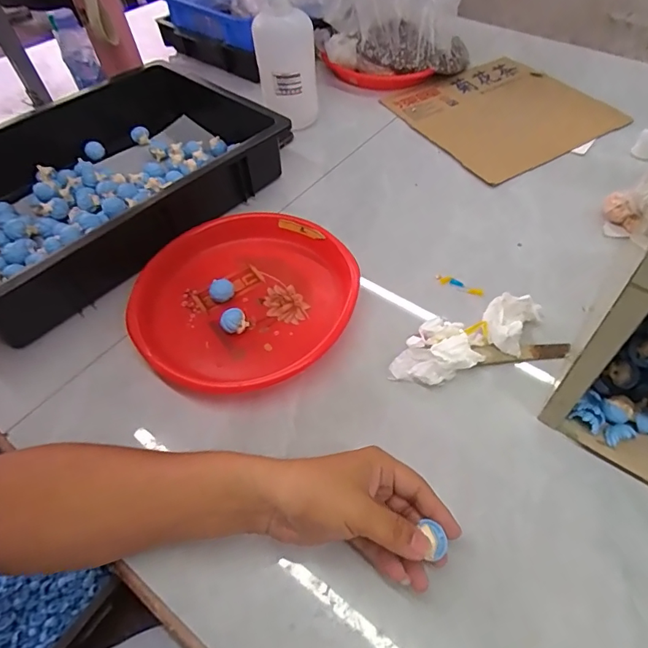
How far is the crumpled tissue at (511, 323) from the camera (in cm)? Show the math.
Edges: (529, 295), (498, 349)
True span ≈ 7.0 cm
Span in the image = sqrt((529 - 498)^2 + (349 - 295)^2) = 62 px
Focal length ≈ 460 px
Depth = focal length * true span / span in the image = 460 * 7.0 / 62 = 51.9 cm
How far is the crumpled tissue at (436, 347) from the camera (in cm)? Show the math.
Edges: (391, 376), (467, 334)
True span ≈ 9.3 cm
Span in the image = sqrt((467 - 391)^2 + (376 - 334)^2) = 87 px
Depth = focal length * true span / span in the image = 460 * 9.3 / 87 = 49.2 cm
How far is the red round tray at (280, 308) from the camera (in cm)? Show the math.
Edges: (127, 302), (356, 302)
True span ≈ 27.1 cm
Span in the image = 356 - 127 = 229 px
Depth = focal length * true span / span in the image = 460 * 27.1 / 229 = 54.4 cm
